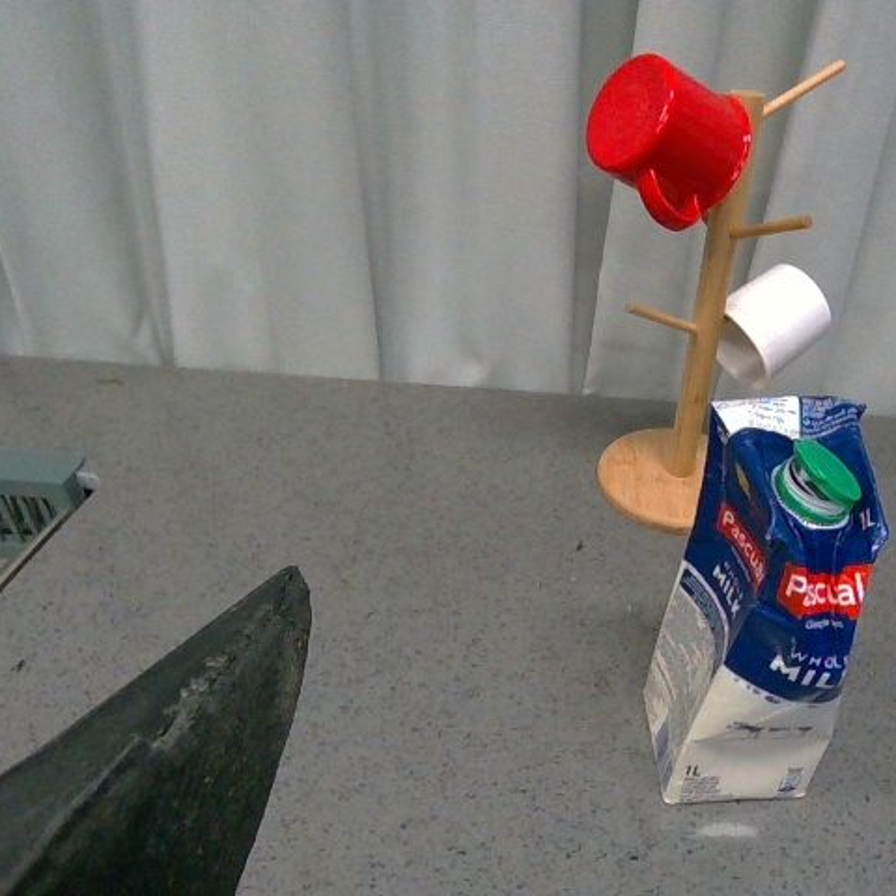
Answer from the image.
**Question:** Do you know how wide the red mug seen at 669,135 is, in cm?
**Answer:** I'd put it at 6.6 cm.

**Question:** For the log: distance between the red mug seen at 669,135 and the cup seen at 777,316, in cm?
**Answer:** Estimated: 16.8 cm.

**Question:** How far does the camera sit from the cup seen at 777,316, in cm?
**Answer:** Its depth is about 51.2 cm.

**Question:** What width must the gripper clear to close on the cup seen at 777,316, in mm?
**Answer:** Around 63 mm, I'd say.

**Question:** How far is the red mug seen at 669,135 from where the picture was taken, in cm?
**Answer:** I'd estimate 39.3 cm.

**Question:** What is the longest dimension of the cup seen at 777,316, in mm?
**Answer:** 90 mm or so.

